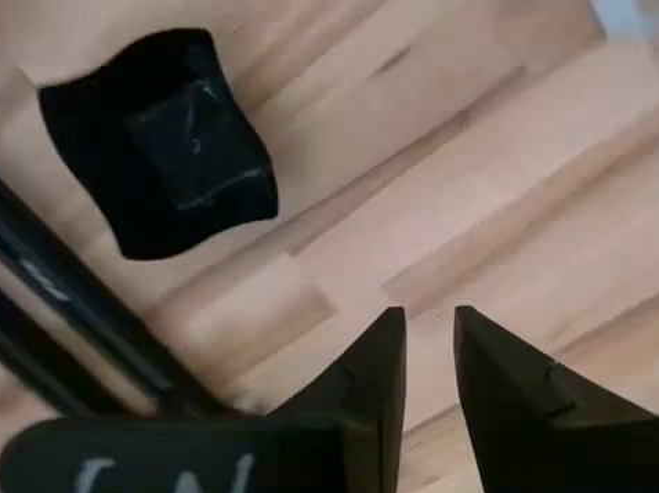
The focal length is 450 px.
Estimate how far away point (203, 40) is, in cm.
18.4
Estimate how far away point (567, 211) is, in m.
0.228
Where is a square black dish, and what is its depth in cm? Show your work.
Pixel: (154, 138)
Edge pixels: (116, 56), (204, 240)
Apparent size = √((204 - 116)² + (240 - 56)²) = 204 px
Physical size ≈ 8.7 cm
Distance from the camera = focal length × physical size / apparent size = 450 × 8.7 / 204 = 19.2 cm
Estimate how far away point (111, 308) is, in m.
0.247
